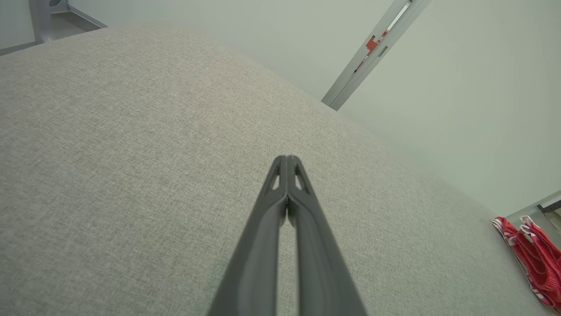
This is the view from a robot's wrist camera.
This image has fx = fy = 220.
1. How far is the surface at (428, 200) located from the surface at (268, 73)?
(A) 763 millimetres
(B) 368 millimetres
B
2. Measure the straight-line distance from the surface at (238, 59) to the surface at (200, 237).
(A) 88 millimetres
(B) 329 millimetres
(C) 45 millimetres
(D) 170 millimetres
B
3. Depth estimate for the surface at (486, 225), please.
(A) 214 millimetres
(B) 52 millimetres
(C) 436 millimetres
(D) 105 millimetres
C
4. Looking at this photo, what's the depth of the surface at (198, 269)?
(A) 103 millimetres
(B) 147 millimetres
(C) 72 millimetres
B
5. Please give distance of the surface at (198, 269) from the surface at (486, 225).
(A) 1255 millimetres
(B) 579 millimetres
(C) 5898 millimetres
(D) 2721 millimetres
B
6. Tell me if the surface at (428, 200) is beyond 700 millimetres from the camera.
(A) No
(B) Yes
A
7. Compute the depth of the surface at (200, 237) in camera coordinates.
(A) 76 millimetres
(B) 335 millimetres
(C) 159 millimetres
C
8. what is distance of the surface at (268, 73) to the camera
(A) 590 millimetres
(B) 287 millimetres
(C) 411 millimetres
C
